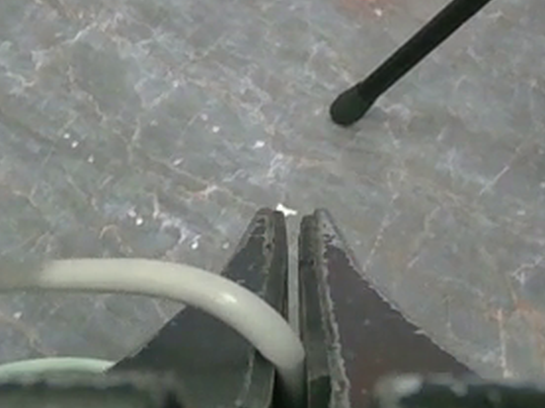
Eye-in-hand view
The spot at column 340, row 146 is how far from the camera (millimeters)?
488 mm
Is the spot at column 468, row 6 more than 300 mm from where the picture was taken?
yep
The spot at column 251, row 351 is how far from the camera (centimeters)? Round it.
9 cm
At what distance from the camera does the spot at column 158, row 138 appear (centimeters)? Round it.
47 cm
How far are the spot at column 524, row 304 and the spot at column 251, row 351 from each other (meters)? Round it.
0.38 m
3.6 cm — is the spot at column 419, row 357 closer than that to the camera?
nope
